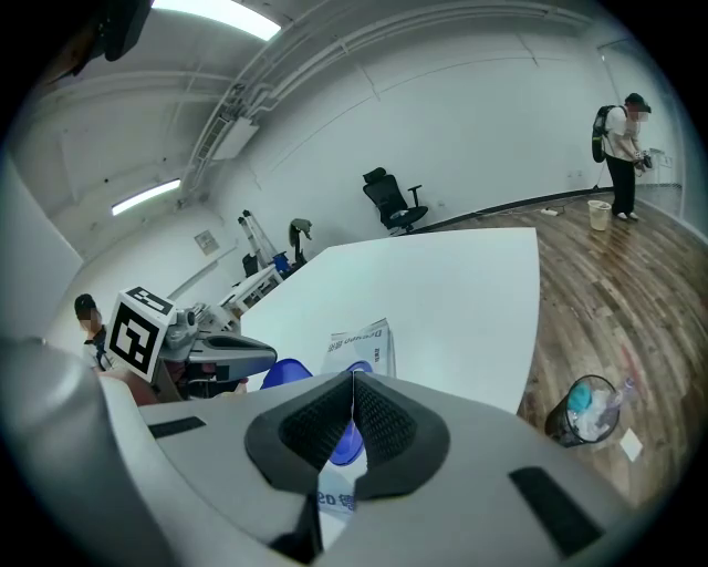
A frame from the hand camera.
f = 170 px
<question>how far away is the spot at x=309, y=141 from the camera in this shot
A. 10.5 feet B. 6.7 feet</question>
<answer>B. 6.7 feet</answer>
<question>Camera-to-spot at x=462, y=257 range?
A. 0.6 feet B. 1.0 feet</question>
<answer>B. 1.0 feet</answer>
<question>Distance between the spot at x=462, y=257 and the spot at x=309, y=141 please
A. 42.8 feet B. 89.9 feet C. 9.7 feet D. 20.3 feet</question>
<answer>C. 9.7 feet</answer>
<question>So how far away from us is the spot at x=386, y=176 in this picture?
A. 13.1 feet B. 6.9 feet</question>
<answer>B. 6.9 feet</answer>
<question>Given the spot at x=272, y=241 and the spot at x=437, y=162, return the one closer to the camera.
A. the spot at x=272, y=241 B. the spot at x=437, y=162</question>
<answer>B. the spot at x=437, y=162</answer>
<question>Give me the range from the camera to the spot at x=260, y=187.
A. 13.6 feet B. 21.2 feet C. 5.6 feet D. 8.8 feet</question>
<answer>D. 8.8 feet</answer>
<question>Estimate the real-world distance between the spot at x=386, y=176 and the spot at x=260, y=187.
A. 5.5 feet B. 7.7 feet</question>
<answer>B. 7.7 feet</answer>
<question>Distance from the spot at x=437, y=162 to the spot at x=272, y=241?
A. 11.1 feet B. 20.2 feet</question>
<answer>A. 11.1 feet</answer>
